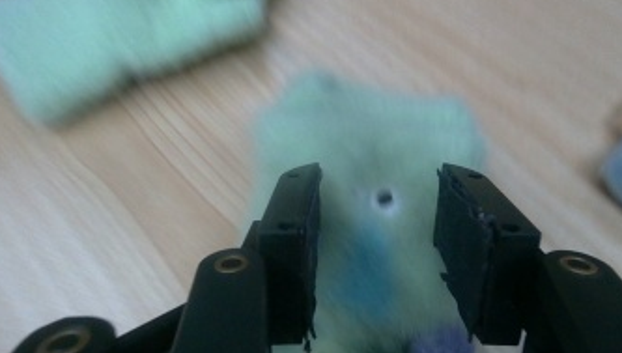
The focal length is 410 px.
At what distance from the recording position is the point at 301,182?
8.7cm

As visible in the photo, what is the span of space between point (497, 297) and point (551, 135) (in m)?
0.100

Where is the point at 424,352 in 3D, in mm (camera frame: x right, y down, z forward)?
(25, 38, 86)

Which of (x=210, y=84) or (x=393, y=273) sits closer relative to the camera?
(x=393, y=273)

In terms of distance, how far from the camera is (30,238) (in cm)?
13.0

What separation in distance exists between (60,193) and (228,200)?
0.178 ft

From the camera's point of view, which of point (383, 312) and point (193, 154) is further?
point (193, 154)

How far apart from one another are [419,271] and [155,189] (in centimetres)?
8.9

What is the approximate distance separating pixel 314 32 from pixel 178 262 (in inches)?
3.99

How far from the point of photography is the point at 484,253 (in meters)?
0.069

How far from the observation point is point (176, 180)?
13.8 cm

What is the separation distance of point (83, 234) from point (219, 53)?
8.0 cm

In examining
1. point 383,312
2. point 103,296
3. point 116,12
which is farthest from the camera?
point 116,12

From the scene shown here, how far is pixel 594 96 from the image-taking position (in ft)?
0.492

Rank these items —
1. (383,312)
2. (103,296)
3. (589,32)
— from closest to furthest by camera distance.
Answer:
(383,312) < (103,296) < (589,32)

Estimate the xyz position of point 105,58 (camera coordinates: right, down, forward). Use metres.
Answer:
(-0.067, -0.039, 0.138)

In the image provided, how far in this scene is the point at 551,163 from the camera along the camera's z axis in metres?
0.138

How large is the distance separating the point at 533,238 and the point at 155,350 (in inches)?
2.50

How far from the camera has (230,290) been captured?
62 mm

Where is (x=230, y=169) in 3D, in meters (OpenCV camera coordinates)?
(-0.027, -0.002, 0.139)

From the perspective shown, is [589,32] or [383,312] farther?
[589,32]

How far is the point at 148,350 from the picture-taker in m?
0.062

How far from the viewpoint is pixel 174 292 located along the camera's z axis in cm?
12.3
